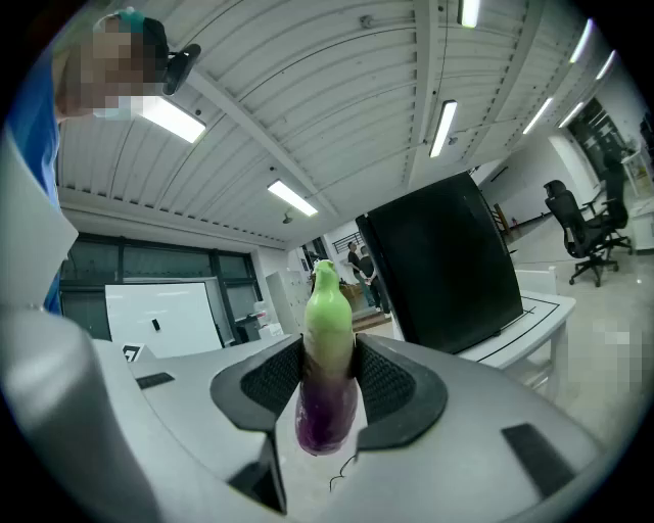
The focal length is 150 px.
Who's closer to the camera, the surface at (325, 174) or the surface at (221, 167)?
[A] the surface at (221, 167)
[B] the surface at (325, 174)
[A] the surface at (221, 167)
Who's closer to the camera, the surface at (231, 337) or the surface at (333, 242)?
[A] the surface at (231, 337)
[B] the surface at (333, 242)
[A] the surface at (231, 337)
Who's closer to the camera, the surface at (325, 322) or the surface at (371, 287)?
[A] the surface at (371, 287)
[B] the surface at (325, 322)
[B] the surface at (325, 322)
Compute the depth of the surface at (249, 227) in camera coordinates.
[A] 3.11 m
[B] 2.17 m
[C] 1.51 m
[A] 3.11 m
